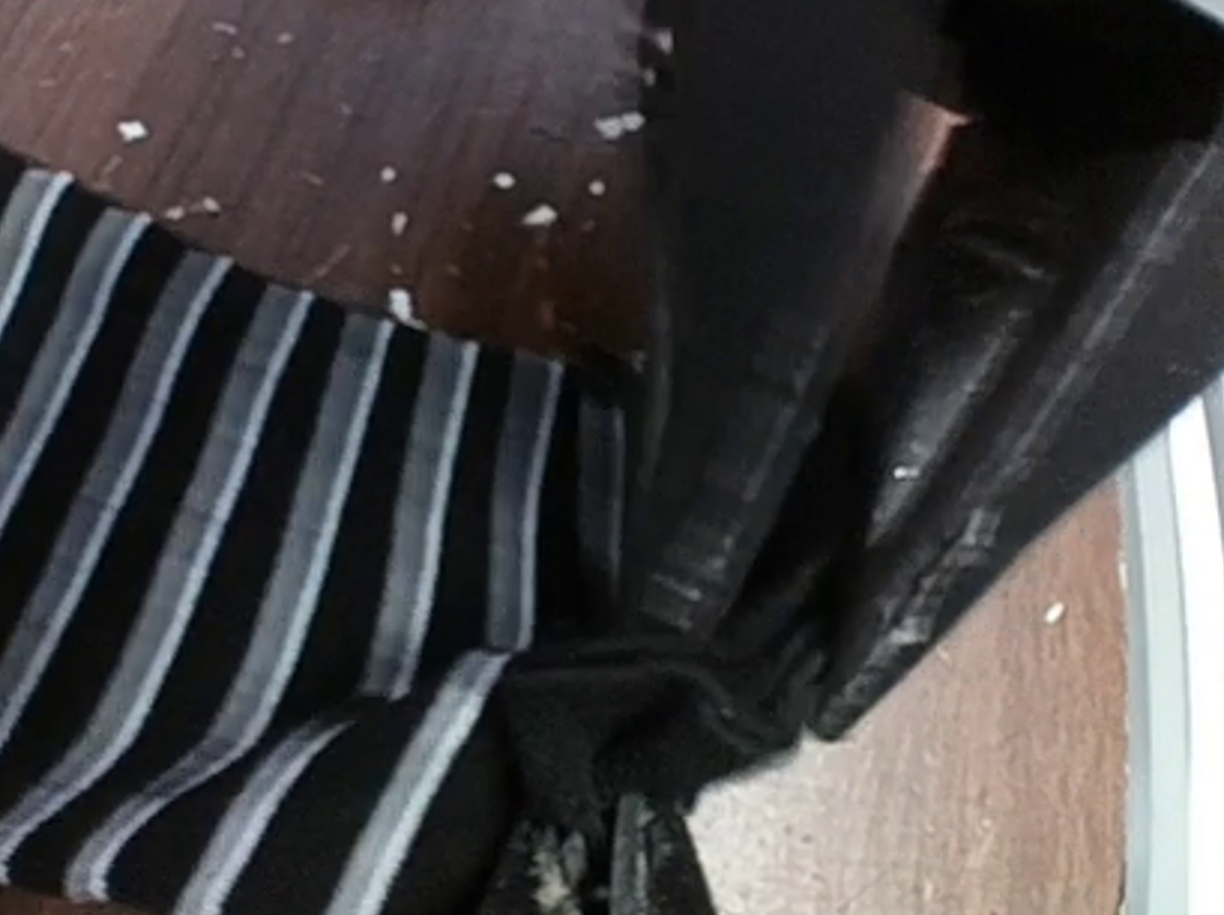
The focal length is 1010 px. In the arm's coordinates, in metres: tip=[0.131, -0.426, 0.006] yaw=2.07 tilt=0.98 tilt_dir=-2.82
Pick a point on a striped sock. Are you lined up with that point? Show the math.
Striped sock: at (58, 557)
Where the gripper would land, going straight down: (574, 833)
Gap right in the picture ≈ -0.058 m
Gap up in the picture ≈ 0.024 m
Picture right, in the arm's axes = (cos(yaw), sin(yaw)) = (cos(2.07), sin(2.07)) = (-0.479, 0.878)
Picture up, in the arm's axes = (-sin(yaw), cos(yaw)) = (-0.878, -0.479)
Move = gap right × picture right + gap up × picture up = -0.058 × (-0.479, 0.878) + 0.024 × (-0.878, -0.479) = (0.007, -0.062) m
New position = tip + move = (0.131, -0.426) + (0.007, -0.062) = (0.138, -0.488) m
Distance to move = √(0.007² + (-0.062)²) = 0.062 m
Lined up (within 0.02 m)? 0.062 ≥ 0.02, so no
